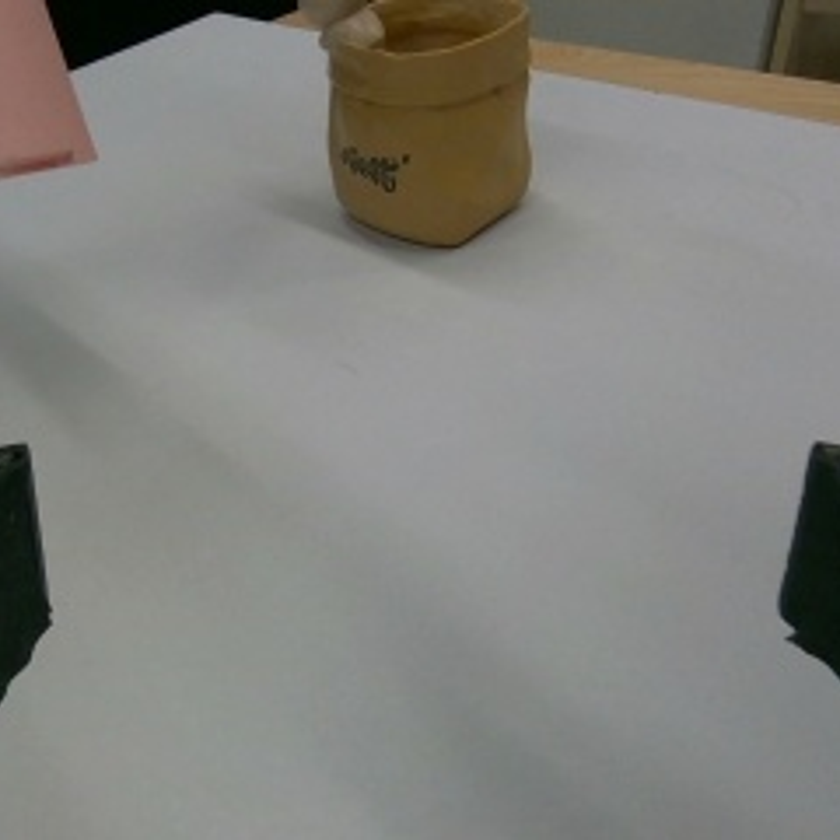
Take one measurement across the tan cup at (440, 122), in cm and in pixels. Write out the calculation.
Actual span ≈ 7.2 cm
Edge pixels: (334, 122), (523, 122)
Span in pixels = 523 - 334 = 189 px
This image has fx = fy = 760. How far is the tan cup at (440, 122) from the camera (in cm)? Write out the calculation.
Depth = focal length × actual span / span in pixels = 760 × 7.2 / 189 = 29.0 cm
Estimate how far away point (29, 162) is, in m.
0.211
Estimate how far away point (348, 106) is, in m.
0.289
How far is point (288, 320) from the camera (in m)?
0.288
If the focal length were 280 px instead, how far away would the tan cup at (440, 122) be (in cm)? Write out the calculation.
Depth = focal length × actual span / span in pixels = 280 × 7.2 / 189 = 10.7 cm
